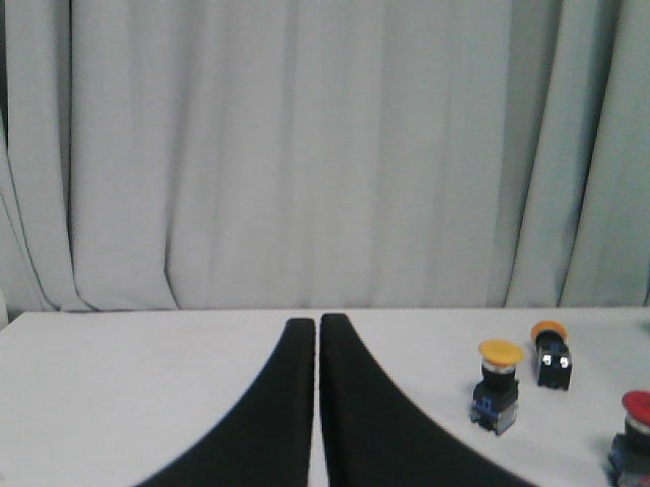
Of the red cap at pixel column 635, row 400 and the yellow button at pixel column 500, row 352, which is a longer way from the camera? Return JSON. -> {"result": "yellow button"}
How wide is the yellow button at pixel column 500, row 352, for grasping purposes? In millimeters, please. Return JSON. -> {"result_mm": 37}
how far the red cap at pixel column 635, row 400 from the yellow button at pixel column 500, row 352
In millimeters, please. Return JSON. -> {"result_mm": 105}
